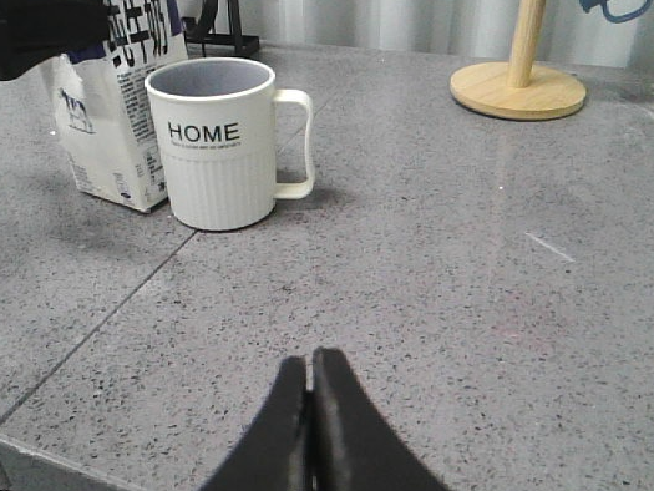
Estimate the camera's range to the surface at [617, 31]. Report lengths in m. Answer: Around 0.717 m.
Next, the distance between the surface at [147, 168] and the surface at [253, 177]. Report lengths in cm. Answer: Straight line: 7.9 cm.
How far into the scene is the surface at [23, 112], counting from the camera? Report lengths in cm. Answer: 61.4 cm, roughly.
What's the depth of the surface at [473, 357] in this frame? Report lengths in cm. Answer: It's about 31.9 cm away.
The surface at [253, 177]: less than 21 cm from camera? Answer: no
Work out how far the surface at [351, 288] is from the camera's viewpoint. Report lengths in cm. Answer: Its depth is about 36.7 cm.
